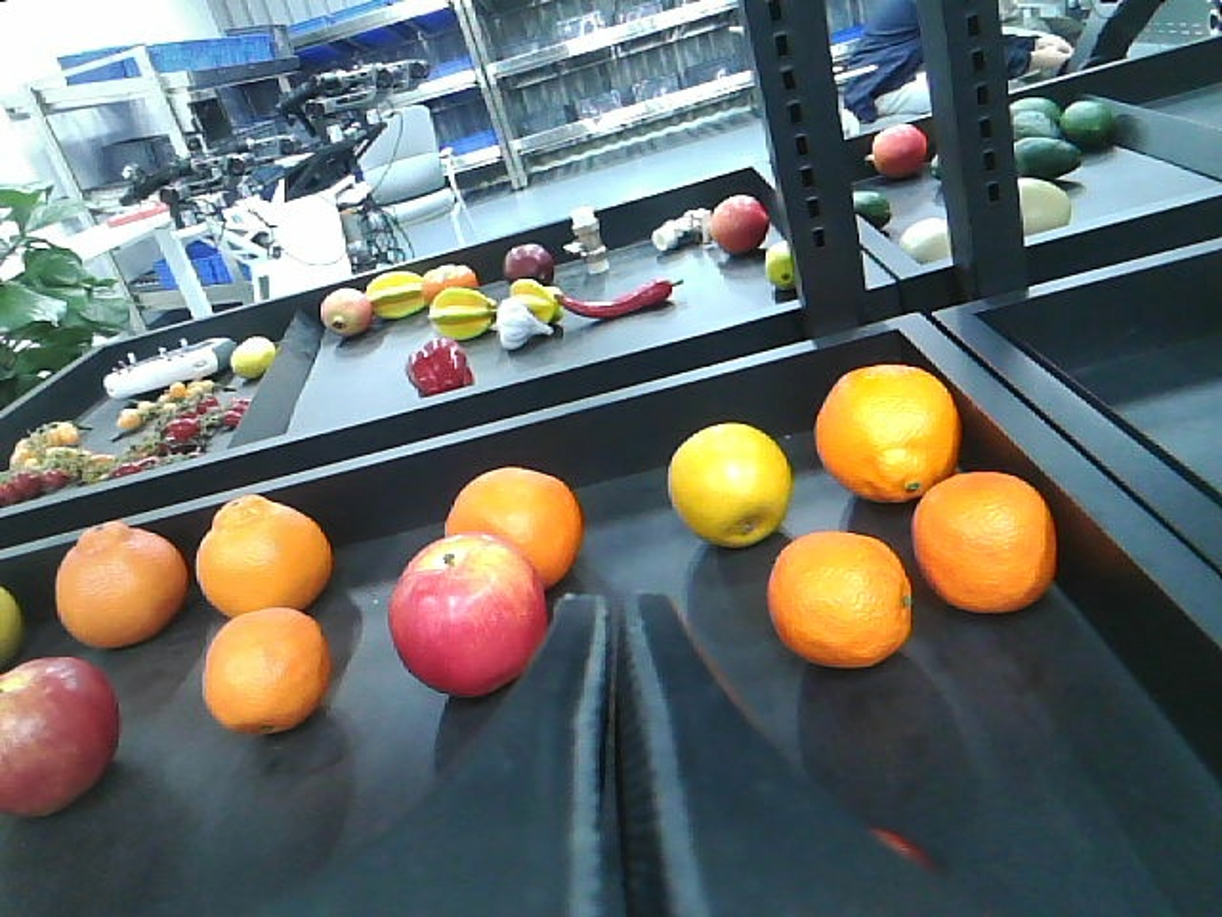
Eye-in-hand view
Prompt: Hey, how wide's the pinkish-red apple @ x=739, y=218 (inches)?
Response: Somewhere near 2.9 inches.

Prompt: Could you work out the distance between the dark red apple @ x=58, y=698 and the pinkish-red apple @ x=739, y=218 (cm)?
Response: Roughly 96.6 centimetres.

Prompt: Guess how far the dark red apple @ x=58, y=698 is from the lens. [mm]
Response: Maybe 587 millimetres.

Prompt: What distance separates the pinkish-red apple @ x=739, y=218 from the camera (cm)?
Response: 127.0 centimetres or so.

